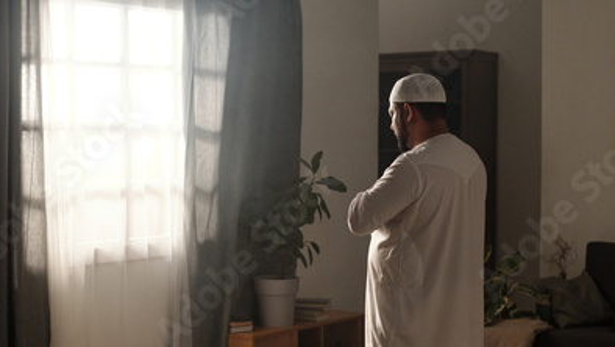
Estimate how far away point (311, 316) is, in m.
5.750
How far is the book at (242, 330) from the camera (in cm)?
539.8
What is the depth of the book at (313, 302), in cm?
580.9
